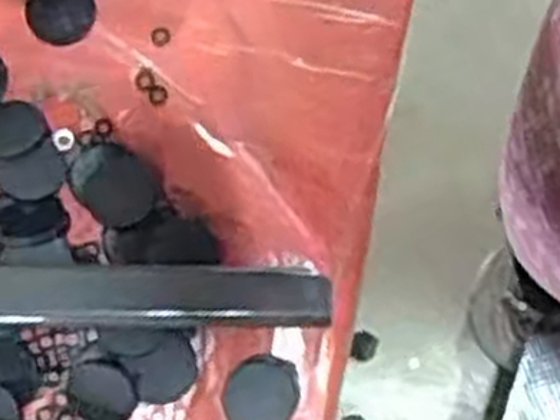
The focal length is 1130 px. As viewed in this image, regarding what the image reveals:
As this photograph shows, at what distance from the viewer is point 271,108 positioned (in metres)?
0.57

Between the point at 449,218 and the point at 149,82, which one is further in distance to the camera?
the point at 449,218

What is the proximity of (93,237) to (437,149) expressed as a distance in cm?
95.0

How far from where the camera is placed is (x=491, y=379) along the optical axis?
4.394 ft

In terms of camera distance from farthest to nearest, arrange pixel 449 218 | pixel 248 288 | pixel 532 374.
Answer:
pixel 449 218 → pixel 532 374 → pixel 248 288

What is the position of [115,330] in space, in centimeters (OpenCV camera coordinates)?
(-7.7, 5.7, 54.8)

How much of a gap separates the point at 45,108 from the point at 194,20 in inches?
3.42

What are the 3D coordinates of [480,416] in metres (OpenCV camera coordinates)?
(0.238, 0.244, 1.341)

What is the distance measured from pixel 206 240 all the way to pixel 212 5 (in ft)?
0.40

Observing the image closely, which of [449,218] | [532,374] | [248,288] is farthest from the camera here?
[449,218]

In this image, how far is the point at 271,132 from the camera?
0.57 m

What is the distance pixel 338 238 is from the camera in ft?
1.82

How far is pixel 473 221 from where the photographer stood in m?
1.49

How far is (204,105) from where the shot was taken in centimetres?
57.3

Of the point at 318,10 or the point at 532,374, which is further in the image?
the point at 532,374

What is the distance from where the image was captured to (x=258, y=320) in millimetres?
544

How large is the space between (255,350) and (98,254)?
0.09 meters

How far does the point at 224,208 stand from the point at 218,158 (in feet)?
0.08

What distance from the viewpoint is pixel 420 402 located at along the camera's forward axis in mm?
1350

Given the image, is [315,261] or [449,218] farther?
[449,218]

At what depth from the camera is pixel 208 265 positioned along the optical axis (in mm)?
548

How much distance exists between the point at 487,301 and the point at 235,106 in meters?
0.81

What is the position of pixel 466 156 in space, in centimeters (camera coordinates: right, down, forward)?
(24.4, -6.9, 147.4)
